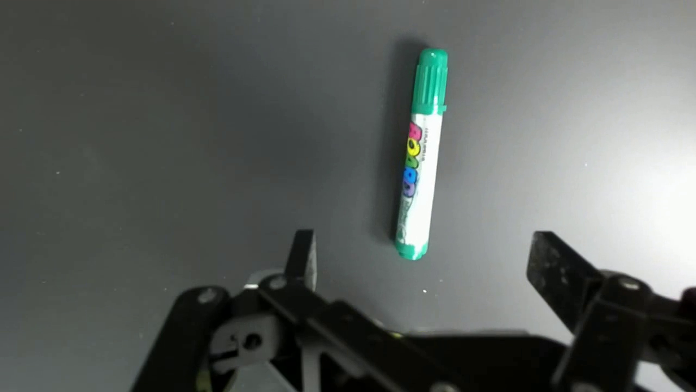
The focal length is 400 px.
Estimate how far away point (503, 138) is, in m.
0.233
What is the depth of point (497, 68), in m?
0.221
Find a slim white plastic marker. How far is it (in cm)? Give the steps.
Position in the image: (421, 158)
Edge pixels: (409, 259), (436, 49)
Apparent size = sqrt((436 - 409)^2 + (259 - 49)^2) = 212 px
Physical size ≈ 12.0 cm
Distance = focal length * physical size / apparent size = 400 * 12.0 / 212 = 22.6 cm
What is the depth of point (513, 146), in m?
0.235
